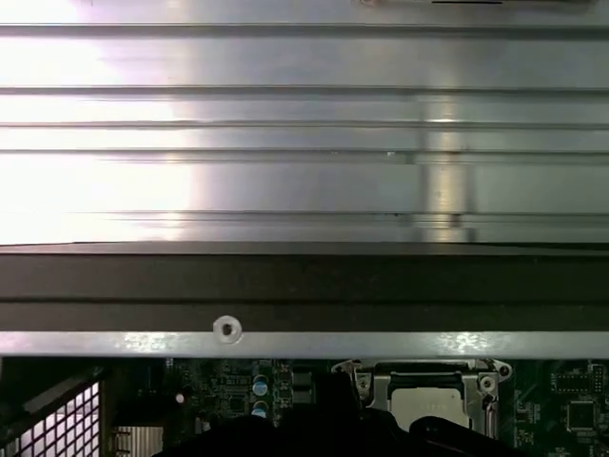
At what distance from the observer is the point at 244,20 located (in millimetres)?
232

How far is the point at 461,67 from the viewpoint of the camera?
235mm

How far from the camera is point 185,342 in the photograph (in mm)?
66

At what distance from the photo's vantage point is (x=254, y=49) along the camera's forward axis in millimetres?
235

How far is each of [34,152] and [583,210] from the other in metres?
0.348

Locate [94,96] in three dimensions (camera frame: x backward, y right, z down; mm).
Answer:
(-233, -130, -86)

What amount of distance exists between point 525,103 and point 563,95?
2.5 cm

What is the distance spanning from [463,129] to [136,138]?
0.208 meters

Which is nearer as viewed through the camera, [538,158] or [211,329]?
[211,329]

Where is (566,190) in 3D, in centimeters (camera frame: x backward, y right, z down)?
(-23.7, 16.7, -2.7)

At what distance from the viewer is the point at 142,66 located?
23.3 centimetres

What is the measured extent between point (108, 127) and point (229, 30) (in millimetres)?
97

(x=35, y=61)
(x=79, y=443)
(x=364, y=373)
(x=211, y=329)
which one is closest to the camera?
(x=211, y=329)

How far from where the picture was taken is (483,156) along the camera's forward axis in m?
0.240

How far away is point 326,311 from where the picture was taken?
6.7 centimetres

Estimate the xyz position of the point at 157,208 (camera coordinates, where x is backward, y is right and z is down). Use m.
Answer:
(-0.238, -0.093, -0.016)

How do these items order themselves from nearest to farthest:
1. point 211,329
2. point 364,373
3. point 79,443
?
point 211,329, point 79,443, point 364,373

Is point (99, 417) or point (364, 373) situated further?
point (364, 373)

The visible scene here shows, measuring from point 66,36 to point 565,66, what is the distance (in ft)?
1.024

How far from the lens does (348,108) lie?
24.1 centimetres

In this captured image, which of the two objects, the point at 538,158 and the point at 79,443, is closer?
the point at 79,443

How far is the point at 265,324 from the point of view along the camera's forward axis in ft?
0.218
